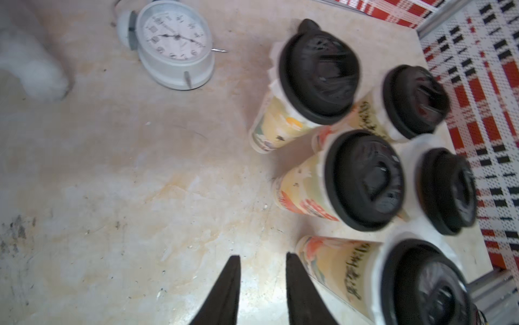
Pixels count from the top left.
A curtain drawn across the picture starting from the right side would cover which first, the white alarm clock located at (174, 42) or the milk tea cups located at (295, 191)? Answer in JSON. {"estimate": "the milk tea cups"}
In a frame centered on the milk tea cups located at (295, 191) with image x pointing right, is the x coordinate of the white alarm clock located at (174, 42) negative or positive? Answer in JSON. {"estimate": "negative"}
Trimming the picture strip by strip from its bottom, does the white alarm clock located at (174, 42) survive longer than the milk tea cups located at (295, 191)? Answer in JSON. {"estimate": "yes"}
